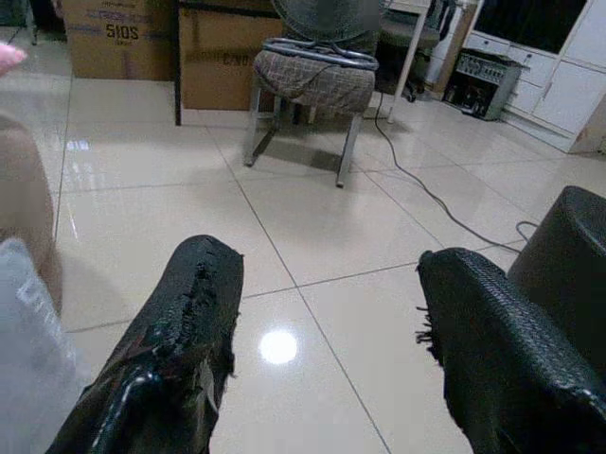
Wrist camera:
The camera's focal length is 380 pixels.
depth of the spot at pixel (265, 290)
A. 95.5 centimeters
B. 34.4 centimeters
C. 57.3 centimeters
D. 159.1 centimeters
A
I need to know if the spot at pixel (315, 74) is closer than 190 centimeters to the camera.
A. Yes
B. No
A
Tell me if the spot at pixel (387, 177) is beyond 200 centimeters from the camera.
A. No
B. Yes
A
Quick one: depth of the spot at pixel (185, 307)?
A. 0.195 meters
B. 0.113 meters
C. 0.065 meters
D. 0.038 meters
C
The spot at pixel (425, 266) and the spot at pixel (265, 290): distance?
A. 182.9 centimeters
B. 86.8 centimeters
B
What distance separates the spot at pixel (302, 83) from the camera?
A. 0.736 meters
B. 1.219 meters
B
